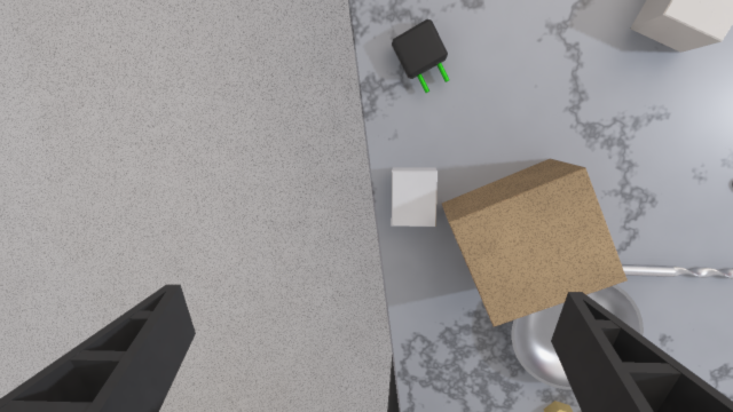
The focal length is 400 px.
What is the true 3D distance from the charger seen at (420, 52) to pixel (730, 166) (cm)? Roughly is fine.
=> 29
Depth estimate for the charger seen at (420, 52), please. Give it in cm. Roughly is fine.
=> 34
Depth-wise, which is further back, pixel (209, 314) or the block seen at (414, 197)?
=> pixel (209, 314)
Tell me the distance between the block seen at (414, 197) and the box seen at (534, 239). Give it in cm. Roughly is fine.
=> 10
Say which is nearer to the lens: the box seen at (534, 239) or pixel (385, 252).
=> box seen at (534, 239)
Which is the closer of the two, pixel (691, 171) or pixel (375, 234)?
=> pixel (691, 171)
